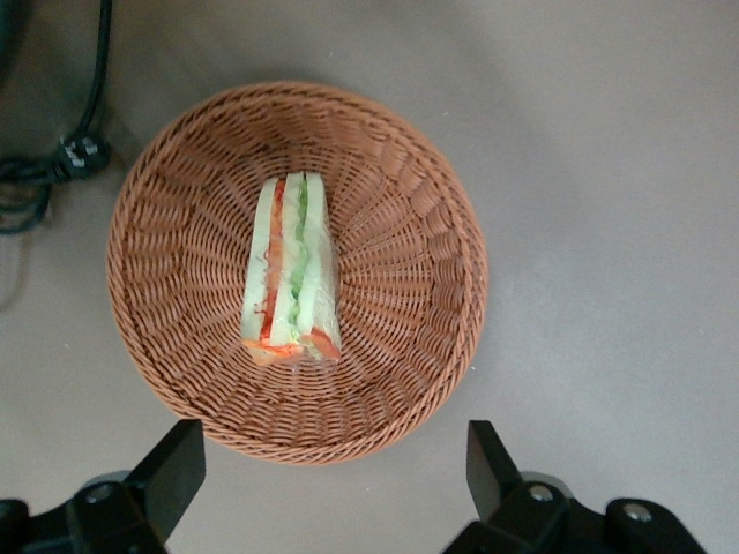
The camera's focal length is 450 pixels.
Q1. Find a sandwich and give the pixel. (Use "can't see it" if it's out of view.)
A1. (291,271)

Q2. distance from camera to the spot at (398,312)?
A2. 37.5 cm

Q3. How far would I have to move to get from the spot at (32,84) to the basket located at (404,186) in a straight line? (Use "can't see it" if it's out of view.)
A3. 33.3 cm

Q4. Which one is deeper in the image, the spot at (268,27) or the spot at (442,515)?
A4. the spot at (442,515)

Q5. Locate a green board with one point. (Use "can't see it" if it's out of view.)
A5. can't see it

